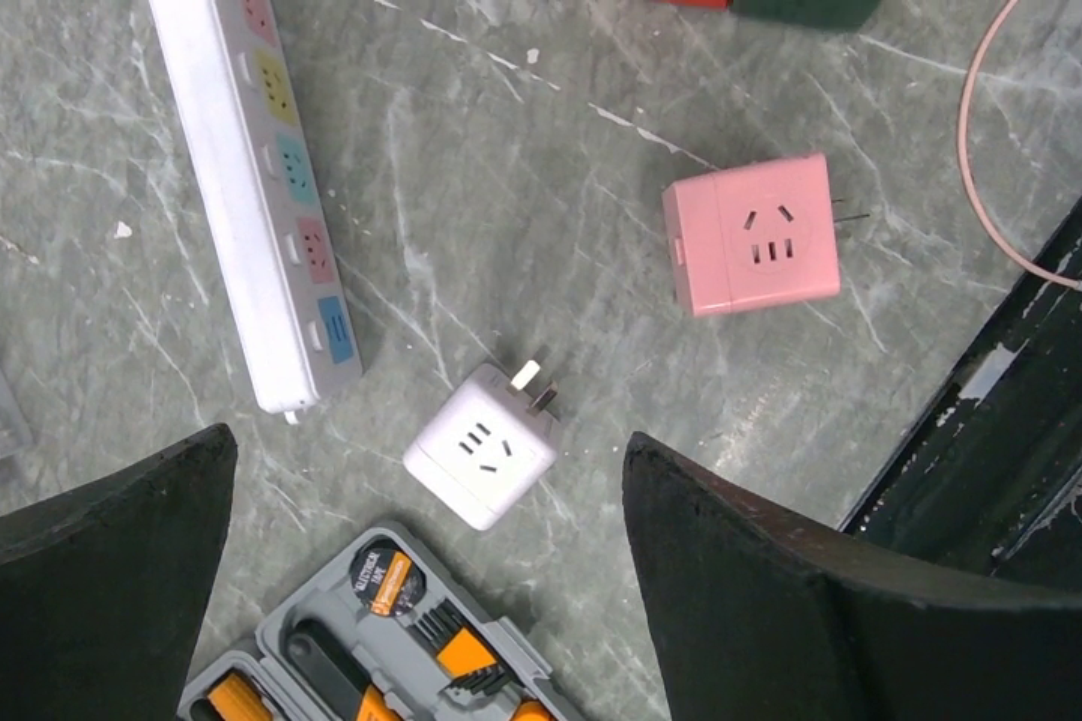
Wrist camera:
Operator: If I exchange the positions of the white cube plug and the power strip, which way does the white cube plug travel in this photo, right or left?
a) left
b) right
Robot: a
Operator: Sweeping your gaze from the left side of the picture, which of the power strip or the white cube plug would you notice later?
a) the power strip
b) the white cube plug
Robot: b
